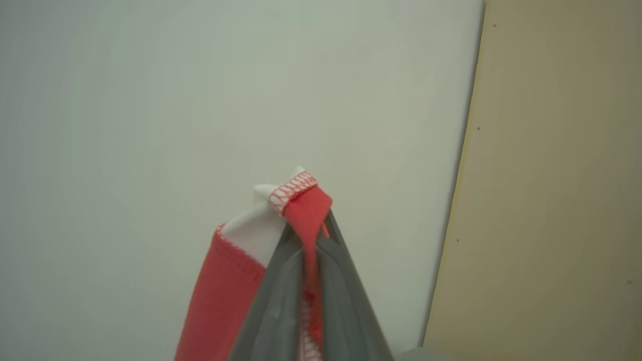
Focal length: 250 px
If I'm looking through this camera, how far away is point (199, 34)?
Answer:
36.8 cm
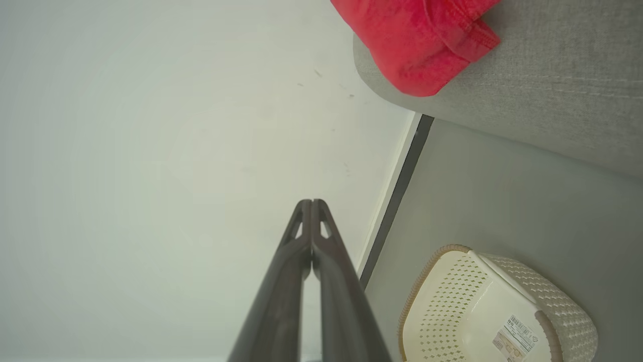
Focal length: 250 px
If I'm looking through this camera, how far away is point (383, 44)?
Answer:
18.0 cm
